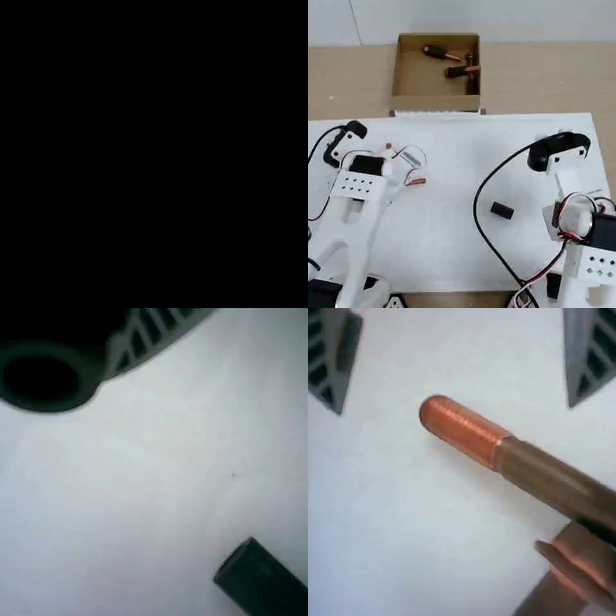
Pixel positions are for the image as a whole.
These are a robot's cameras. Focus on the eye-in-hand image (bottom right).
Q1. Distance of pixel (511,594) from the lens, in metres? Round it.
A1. 0.17 m

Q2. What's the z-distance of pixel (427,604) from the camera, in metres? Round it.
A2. 0.18 m

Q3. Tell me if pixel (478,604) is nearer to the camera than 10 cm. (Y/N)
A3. N

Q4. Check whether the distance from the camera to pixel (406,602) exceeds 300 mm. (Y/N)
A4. N

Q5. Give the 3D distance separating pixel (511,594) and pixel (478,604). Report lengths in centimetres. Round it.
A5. 2 cm

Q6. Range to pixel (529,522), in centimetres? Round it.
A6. 18 cm

